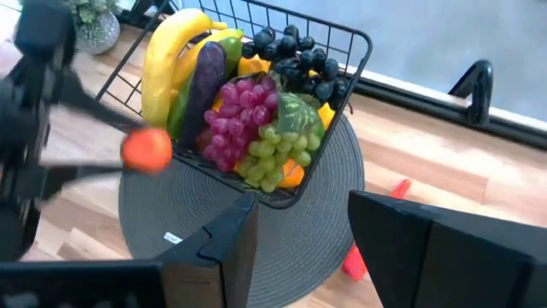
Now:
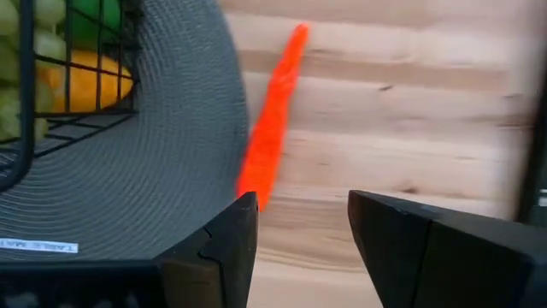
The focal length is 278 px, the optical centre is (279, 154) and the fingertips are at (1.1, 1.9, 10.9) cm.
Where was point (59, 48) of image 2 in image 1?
[308, 159]
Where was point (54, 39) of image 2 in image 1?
[307, 155]
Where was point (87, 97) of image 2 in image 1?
[290, 179]
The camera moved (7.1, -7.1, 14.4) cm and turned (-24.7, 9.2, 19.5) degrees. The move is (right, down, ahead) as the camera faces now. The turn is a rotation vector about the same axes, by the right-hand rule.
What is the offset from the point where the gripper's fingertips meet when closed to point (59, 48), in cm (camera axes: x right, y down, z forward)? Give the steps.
In image 1: (308, 159)
Lens distortion: small
With the camera's turn undone = (308, 159) rotated by (24.7, -9.2, -19.5) degrees = (242, 31)
Shift in x = 242 − 59 = 183 px
Pixels from centre = 242 − 279 = -37 px
Depth = (focal length × move right − pixels from centre × move ahead) ÷ shift = (278 × 7.1 − (-37) × 14.4) ÷ 183 = (1973.8 − (-532.8)) ÷ 183 = 2506.6 ÷ 183 = 13.7 cm
Right of the camera ≈ -11.0 cm
Down from the camera ≈ -5.3 cm
Offset = (right, down, depth) − fingertips = (-11.0, -5.3, 13.7) − (1.1, 1.9, 10.9) = (-12.1, -7.2, 2.8) cm
Between the fingers? no
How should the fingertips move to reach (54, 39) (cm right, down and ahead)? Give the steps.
In image 1: (307, 155)
Lens distortion: small
With the camera's turn undone = (307, 155) rotated by (24.7, -9.2, -19.5) degrees = (240, 27)
Shift in x = 240 − 54 = 186 px
Pixels from centre = 240 − 279 = -39 px
Depth = (focal length × move right − pixels from centre × move ahead) ÷ shift = (278 × 7.1 − (-39) × 14.4) ÷ 186 = (1973.8 − (-561.6)) ÷ 186 = 2535.4 ÷ 186 = 13.6 cm
Right of the camera ≈ -11.2 cm
Down from the camera ≈ -5.7 cm
Offset = (right, down, depth) − fingertips = (-11.2, -5.7, 13.6) − (1.1, 1.9, 10.9) = (-12.3, -7.6, 2.7) cm
Between the fingers? no
